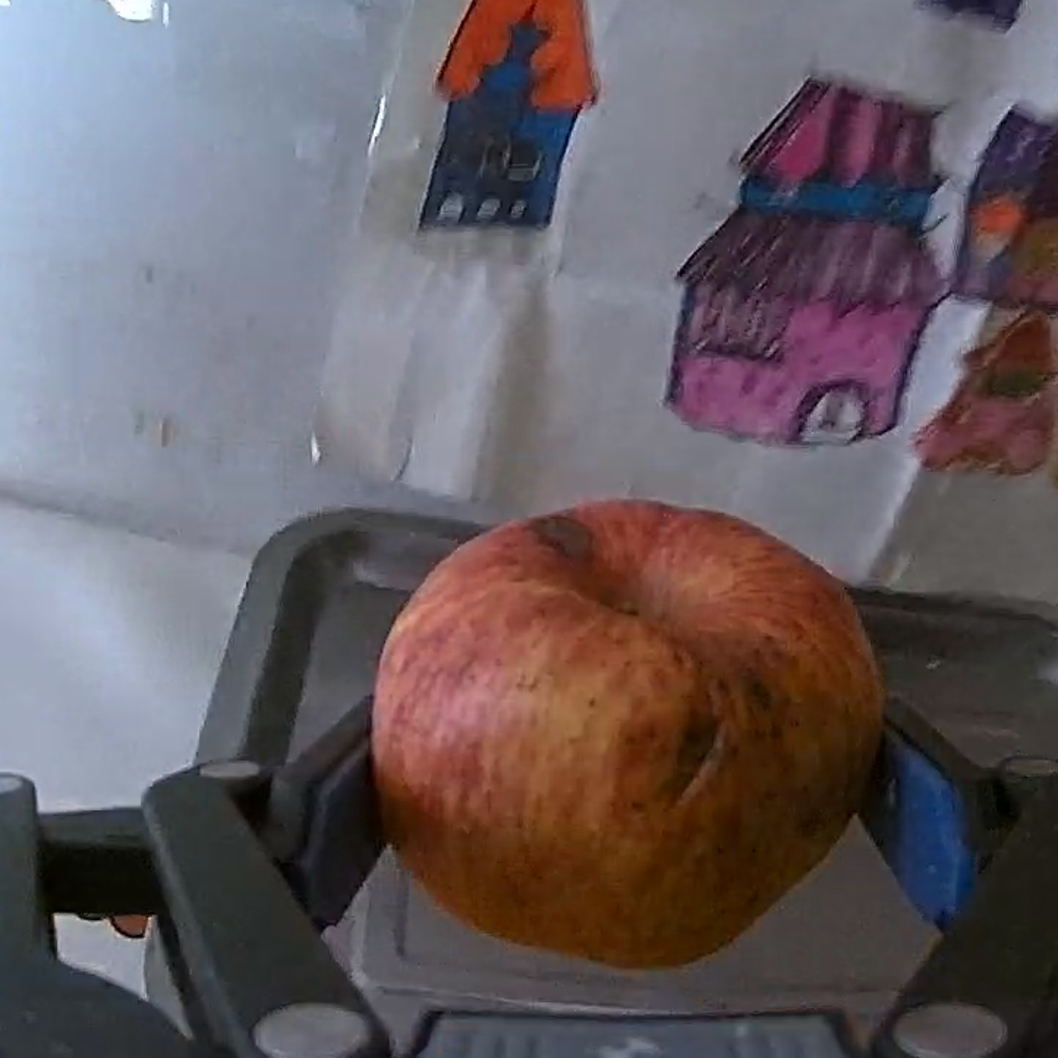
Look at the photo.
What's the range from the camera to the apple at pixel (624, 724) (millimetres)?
Depth: 111 millimetres.
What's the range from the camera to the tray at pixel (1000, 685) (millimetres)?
Depth: 373 millimetres.
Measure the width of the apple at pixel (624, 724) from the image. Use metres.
About 0.060 metres.
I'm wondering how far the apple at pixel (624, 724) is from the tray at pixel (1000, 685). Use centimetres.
Somewhere around 30.0 centimetres.
